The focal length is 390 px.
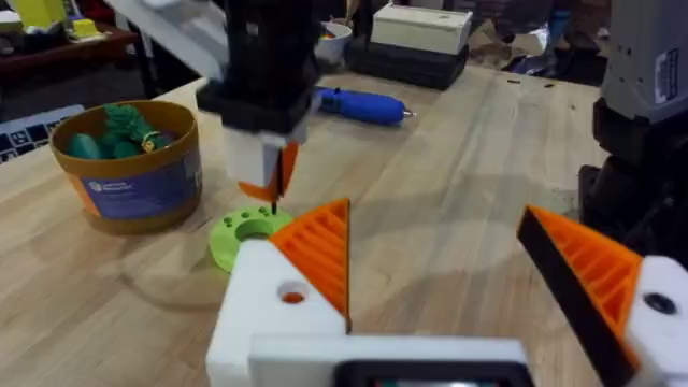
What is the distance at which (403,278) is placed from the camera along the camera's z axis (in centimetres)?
37.9

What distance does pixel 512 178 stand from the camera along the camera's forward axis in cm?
52.9

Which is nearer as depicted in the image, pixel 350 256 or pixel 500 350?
pixel 500 350

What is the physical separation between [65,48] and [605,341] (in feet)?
5.236

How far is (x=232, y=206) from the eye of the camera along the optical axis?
461 millimetres

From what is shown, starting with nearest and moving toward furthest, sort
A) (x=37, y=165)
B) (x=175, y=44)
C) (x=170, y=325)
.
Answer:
(x=175, y=44) < (x=170, y=325) < (x=37, y=165)

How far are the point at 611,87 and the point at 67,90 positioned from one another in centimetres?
363.5

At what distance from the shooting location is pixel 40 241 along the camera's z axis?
1.327 feet

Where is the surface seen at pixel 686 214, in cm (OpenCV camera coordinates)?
(32.7, 1.6, 37.0)

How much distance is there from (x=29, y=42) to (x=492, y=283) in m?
1.490

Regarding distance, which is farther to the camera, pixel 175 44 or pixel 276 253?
pixel 175 44

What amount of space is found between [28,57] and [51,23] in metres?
0.221

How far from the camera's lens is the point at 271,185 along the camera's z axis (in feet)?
1.088

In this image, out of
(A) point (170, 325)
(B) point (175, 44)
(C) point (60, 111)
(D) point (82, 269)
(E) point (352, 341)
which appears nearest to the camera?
(E) point (352, 341)

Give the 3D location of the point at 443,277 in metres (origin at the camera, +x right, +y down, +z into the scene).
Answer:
(0.100, 0.079, 0.382)

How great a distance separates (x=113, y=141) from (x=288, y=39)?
283 mm

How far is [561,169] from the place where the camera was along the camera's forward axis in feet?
1.818

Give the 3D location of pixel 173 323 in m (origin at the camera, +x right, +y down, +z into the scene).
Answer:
(-0.141, 0.106, 0.331)

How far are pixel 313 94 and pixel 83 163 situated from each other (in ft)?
0.725

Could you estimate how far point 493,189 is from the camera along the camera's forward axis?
508 millimetres

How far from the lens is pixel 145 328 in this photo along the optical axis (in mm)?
326

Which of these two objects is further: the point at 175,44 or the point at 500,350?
the point at 175,44

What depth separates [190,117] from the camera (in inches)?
17.12
